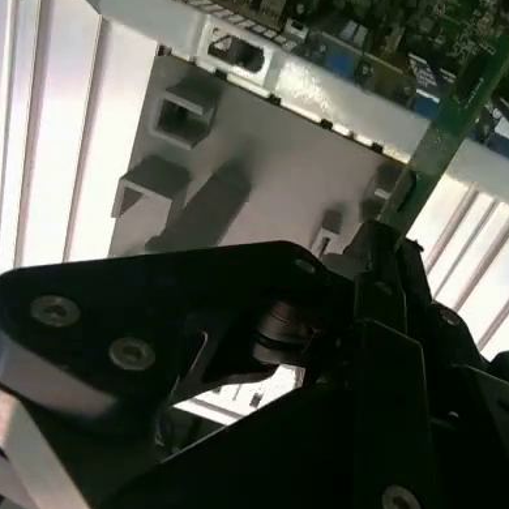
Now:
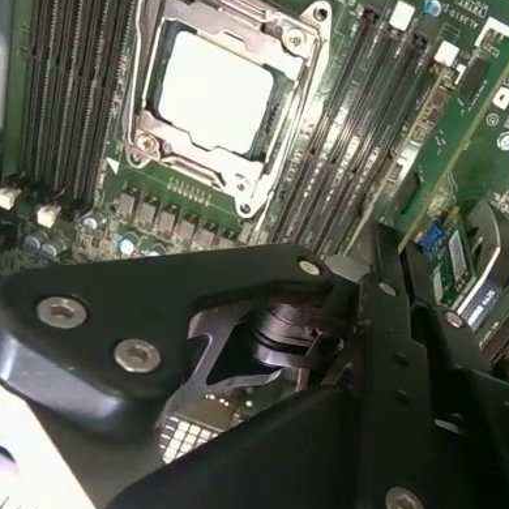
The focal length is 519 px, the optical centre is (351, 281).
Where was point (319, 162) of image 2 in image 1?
out of view
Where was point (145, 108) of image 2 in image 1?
out of view
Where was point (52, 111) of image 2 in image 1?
out of view
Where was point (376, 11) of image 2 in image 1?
out of view
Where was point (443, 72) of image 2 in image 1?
out of view
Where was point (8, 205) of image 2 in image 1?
out of view
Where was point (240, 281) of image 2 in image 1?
on the gripper
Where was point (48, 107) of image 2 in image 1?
out of view
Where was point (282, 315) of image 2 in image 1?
moved
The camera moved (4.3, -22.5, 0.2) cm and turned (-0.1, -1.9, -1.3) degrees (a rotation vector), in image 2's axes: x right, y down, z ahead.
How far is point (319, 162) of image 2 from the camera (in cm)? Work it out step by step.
Match in image 1: out of view, so can't triangulate
Depth ~ 23.5 cm
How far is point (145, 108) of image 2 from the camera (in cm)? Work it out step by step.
Match in image 1: out of view, so can't triangulate
Depth ~ 22.4 cm
